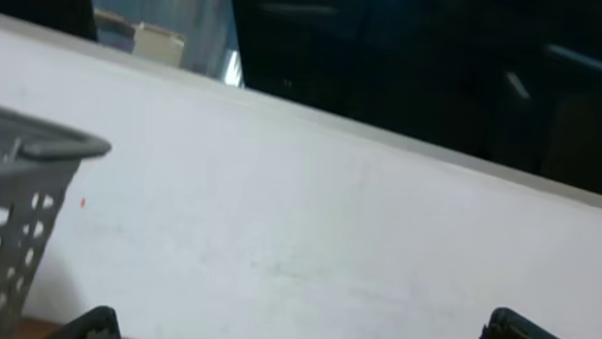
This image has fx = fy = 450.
what is distance of point (223, 288) to the camera
I need it in m. Around 0.637 m
How much distance separates the camera from point (126, 222) in m? Around 0.616 m
How far from point (223, 288) is point (109, 233) in m? Around 0.173 m
Could you work out the distance between point (191, 10) and point (322, 148) in m? Around 0.269 m
So how far is point (126, 222) from point (293, 6) in m? Around 0.383 m
How far does the camera sit from point (191, 10) in m? Around 0.639 m
Tell me how far into the scene point (293, 6) sits, measured from the camera. I need it in m. Around 0.650 m
Can you tell how far point (322, 148) is from the camera in m? Around 0.636 m
